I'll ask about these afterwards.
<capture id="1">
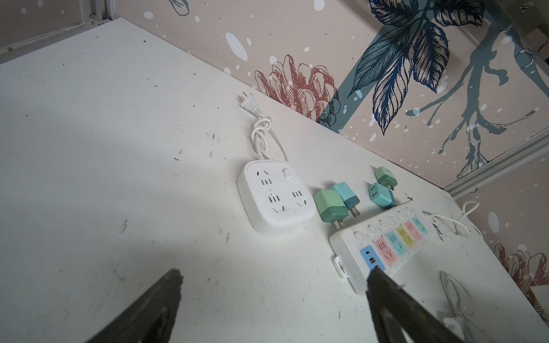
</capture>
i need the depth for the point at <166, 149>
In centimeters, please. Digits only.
25.0
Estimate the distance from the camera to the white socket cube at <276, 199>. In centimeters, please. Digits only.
25.0
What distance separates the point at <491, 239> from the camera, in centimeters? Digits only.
64.2
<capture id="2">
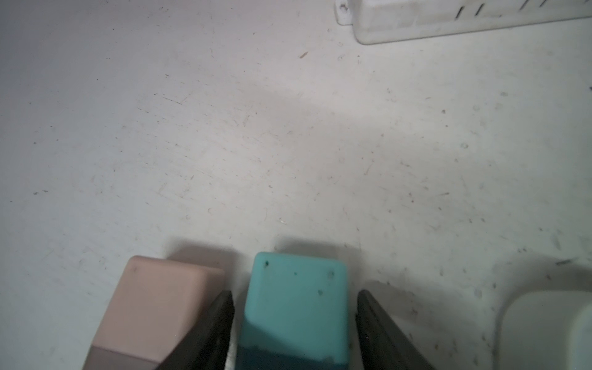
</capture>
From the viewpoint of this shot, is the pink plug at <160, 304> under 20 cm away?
Yes
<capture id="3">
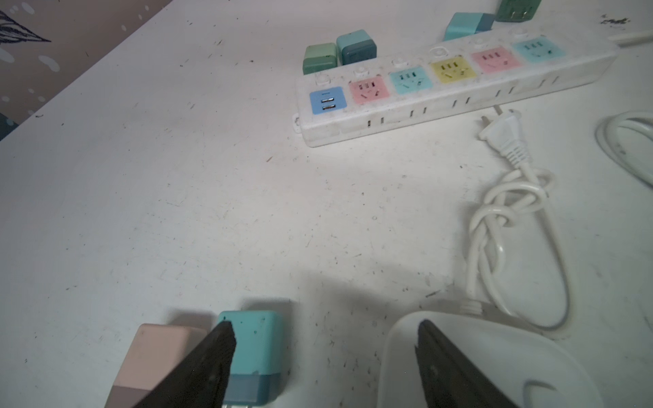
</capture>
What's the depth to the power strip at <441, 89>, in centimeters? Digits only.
21.5
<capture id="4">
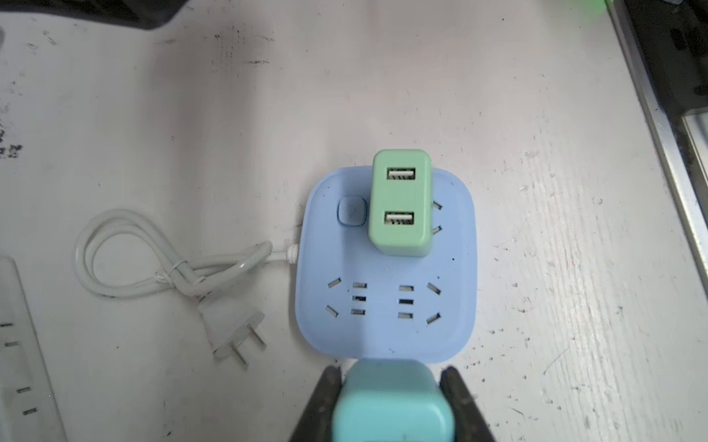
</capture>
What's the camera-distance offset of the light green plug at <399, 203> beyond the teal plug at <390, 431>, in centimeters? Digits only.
6.9
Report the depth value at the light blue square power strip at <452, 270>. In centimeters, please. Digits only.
17.4
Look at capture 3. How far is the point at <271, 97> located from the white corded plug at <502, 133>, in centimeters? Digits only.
25.2
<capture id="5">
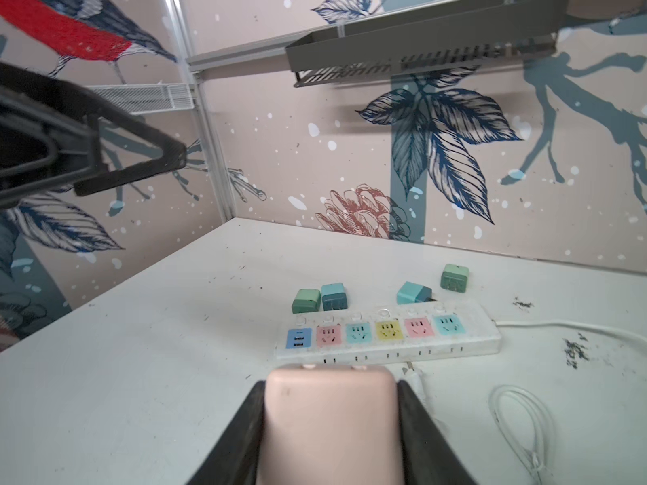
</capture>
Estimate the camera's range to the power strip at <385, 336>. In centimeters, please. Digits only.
37.2
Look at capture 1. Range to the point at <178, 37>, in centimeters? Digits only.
44.2
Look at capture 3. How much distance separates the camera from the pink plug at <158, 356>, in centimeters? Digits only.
14.4
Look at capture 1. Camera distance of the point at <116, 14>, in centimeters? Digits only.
41.0
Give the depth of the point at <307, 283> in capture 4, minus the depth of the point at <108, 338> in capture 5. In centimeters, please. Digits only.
-28.4
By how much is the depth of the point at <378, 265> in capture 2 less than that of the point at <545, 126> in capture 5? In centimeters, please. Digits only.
36.8
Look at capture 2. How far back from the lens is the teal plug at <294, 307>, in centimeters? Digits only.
7.6
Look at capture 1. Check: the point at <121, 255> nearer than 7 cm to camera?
No
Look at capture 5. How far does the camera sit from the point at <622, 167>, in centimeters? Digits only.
44.5
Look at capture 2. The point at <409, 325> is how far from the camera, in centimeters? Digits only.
9.5
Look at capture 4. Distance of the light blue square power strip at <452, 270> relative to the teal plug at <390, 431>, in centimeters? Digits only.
11.4
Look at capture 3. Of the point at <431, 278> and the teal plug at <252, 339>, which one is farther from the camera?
point at <431, 278>
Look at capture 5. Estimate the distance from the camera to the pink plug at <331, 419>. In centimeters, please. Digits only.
7.7
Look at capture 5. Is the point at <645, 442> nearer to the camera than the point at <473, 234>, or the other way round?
point at <645, 442>
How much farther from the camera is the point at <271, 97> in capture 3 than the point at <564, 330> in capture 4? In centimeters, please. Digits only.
11.3
